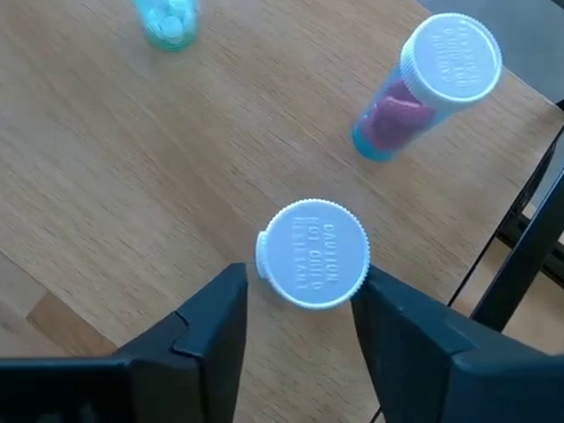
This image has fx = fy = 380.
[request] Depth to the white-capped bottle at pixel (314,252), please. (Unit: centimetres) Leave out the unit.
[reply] 8.7
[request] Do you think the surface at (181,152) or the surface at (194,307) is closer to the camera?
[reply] surface at (194,307)
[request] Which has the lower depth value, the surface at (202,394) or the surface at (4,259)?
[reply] surface at (202,394)
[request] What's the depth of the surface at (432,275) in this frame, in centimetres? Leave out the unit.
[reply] 15.8
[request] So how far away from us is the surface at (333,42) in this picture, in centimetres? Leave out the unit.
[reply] 17.3
